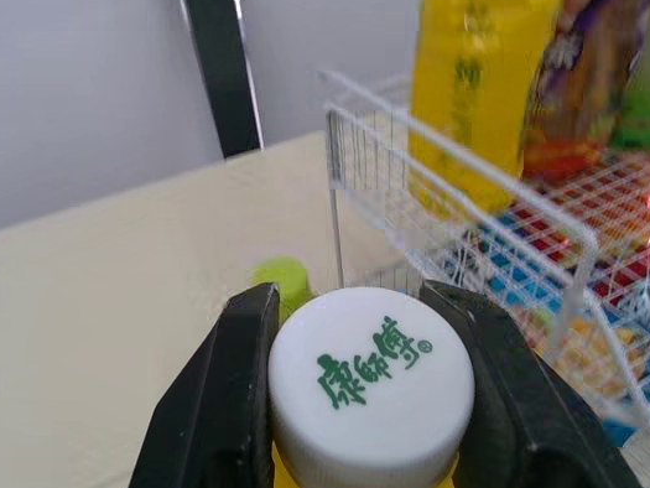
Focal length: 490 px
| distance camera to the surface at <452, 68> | 23 cm |
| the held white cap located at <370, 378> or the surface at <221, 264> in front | the held white cap located at <370, 378> |
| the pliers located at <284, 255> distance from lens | not visible |
